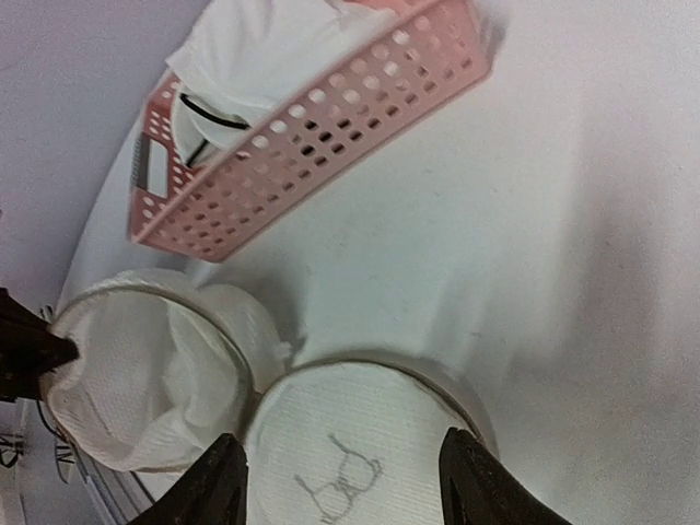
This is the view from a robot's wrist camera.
How much higher or lower than the tool line is the pink slotted basket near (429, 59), as seen by the wrist camera? Report lengths in millimeters.
110 mm up in the tool frame.
hmm, the pink slotted basket... left of my hand or right?
Easy: right.
Tell me how far into the scene the pink slotted basket sits, measured from the camera. Report lengths in millimeters.
It's 200 mm away.
